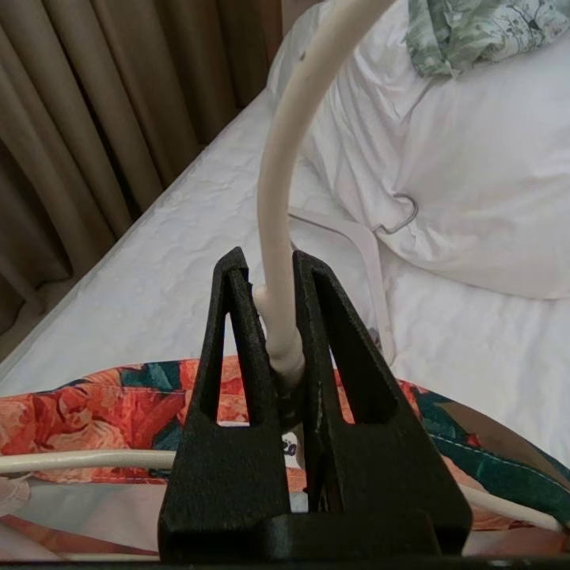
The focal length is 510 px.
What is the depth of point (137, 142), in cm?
171.7
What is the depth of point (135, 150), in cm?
172.3
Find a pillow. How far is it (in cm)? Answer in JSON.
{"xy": [563, 153], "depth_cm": 78.0}
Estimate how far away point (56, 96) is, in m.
1.498
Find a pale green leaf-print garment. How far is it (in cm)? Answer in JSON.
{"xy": [465, 32], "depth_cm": 80.1}
